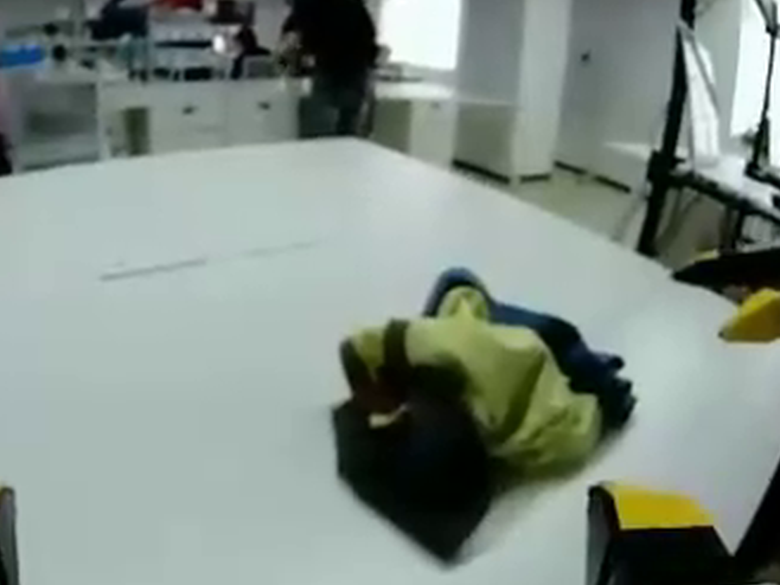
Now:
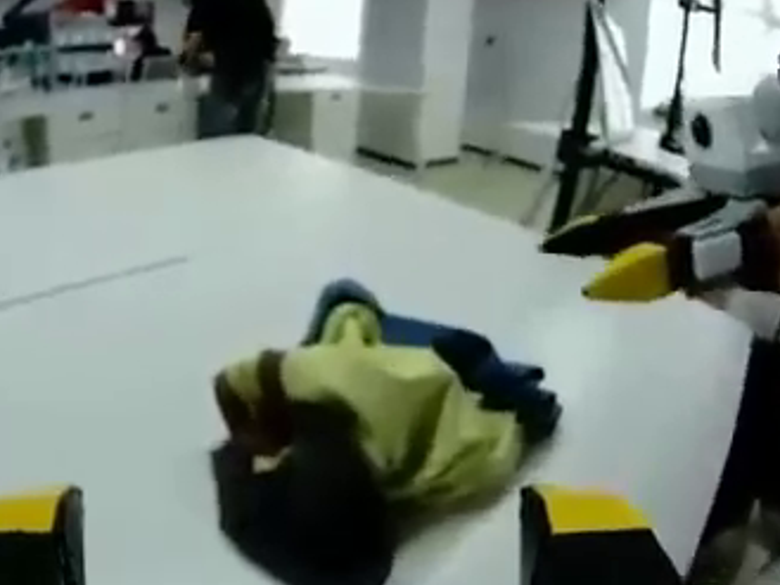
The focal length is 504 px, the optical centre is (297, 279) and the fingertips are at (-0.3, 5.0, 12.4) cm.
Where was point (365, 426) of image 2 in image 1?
[476, 386]
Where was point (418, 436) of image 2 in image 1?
[517, 402]
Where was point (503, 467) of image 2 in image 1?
[584, 442]
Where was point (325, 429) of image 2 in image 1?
[438, 391]
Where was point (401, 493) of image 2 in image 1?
[499, 451]
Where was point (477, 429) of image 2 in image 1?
[565, 402]
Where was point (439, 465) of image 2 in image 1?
[532, 429]
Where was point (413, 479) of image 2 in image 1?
[510, 439]
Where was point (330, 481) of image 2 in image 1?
[442, 433]
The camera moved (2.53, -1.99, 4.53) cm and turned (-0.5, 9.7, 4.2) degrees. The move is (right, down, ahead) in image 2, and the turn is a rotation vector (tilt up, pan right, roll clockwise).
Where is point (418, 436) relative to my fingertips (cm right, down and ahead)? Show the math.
Match in image 1: (517, 402)
Lens distortion: significant, but it mostly cancels in the depth
Without the rotation = (517, 402) rotated by (0.5, -9.7, -4.2) degrees = (429, 378)
Shift in y = 378 - 436 = -58 px
Pixels from centre = 378 - 279 = 99 px
Depth = (focal length · move down - pixels from centre · move ahead) / shift = (504 · (-1.99) - 99 · 4.53) / (-58) = (-1002.96 - 448.47) / (-58) = -1451.43 / (-58) = 25.0 cm
Right of the camera ≈ 6.3 cm
Down from the camera ≈ 8.2 cm
From the fingertips = (right, down, depth) - fingertips = (6.3, 8.2, 25.0) - (-0.3, 5.0, 12.4) = (6.6, 3.2, 12.6) cm
Between the fingers? no
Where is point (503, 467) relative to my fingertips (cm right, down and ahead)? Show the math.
Match in image 1: (584, 442)
Lens distortion: significant, but it mostly cancels in the depth
Without the rotation = (584, 442) rotated by (0.5, -9.7, -4.2) degrees = (489, 408)
Shift in y = 408 - 467 = -59 px
Pixels from centre = 408 - 279 = 129 px
Depth = (focal length · move down - pixels from centre · move ahead) / shift = (504 · (-1.99) - 129 · 4.53) / (-59) = (-1002.96 - 584.37) / (-59) = -1587.33 / (-59) = 26.9 cm
Right of the camera ≈ 12.3 cm
Down from the camera ≈ 11.2 cm
From the fingertips = (right, down, depth) - fingertips = (12.3, 11.2, 26.9) - (-0.3, 5.0, 12.4) = (12.6, 6.2, 14.5) cm
Between the fingers? no
